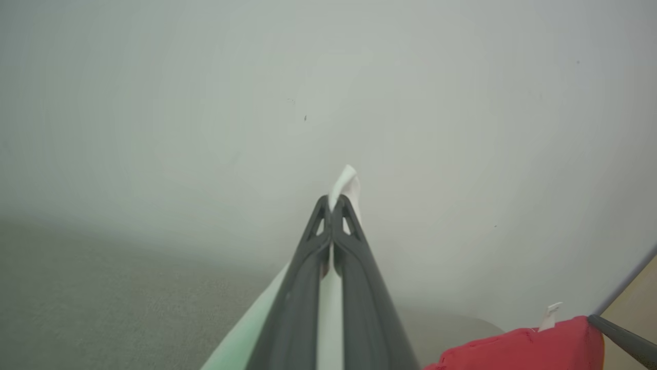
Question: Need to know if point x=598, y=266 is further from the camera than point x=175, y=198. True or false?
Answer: True

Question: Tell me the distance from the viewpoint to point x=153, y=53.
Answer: 35.5 cm

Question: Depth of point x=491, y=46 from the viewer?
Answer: 46.0 cm

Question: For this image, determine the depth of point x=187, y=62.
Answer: 36.9 cm

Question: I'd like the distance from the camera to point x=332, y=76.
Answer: 42.3 cm

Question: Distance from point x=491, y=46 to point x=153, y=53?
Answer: 58.3 cm

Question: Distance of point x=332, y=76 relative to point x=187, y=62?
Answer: 22.7 cm

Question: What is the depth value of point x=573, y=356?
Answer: 24.0 cm

